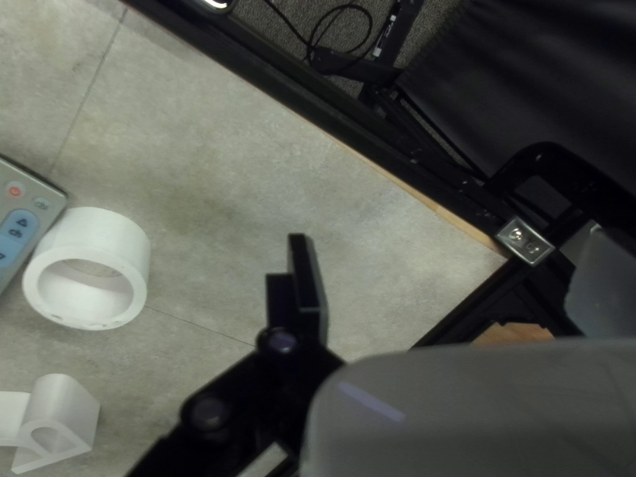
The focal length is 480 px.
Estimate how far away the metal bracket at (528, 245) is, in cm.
32.3
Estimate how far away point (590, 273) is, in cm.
14.4
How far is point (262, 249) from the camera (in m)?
0.310
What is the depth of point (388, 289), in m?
0.345
